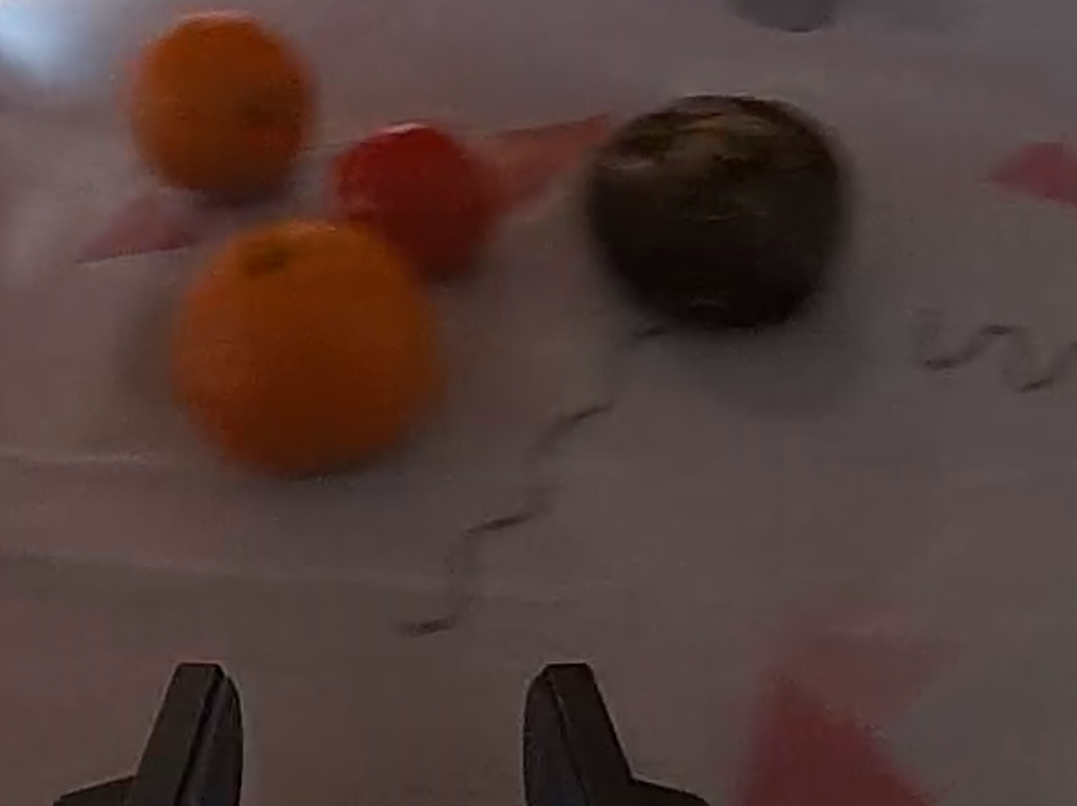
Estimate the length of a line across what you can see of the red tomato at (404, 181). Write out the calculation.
True size ≈ 2.9 cm
Endpoints: (352, 144), (485, 238)
Size in the image = √((485 − 352)² + (238 − 144)²) = 163 px
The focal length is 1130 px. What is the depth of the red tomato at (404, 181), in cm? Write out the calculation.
Distance = focal length × true size / size in the image = 1130 × 2.9 / 163 = 20.1 cm
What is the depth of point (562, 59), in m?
0.241
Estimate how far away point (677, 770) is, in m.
0.134
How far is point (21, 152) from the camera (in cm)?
26.6
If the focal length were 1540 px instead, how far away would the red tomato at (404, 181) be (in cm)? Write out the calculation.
Distance = focal length × true size / size in the image = 1540 × 2.9 / 163 = 27.4 cm
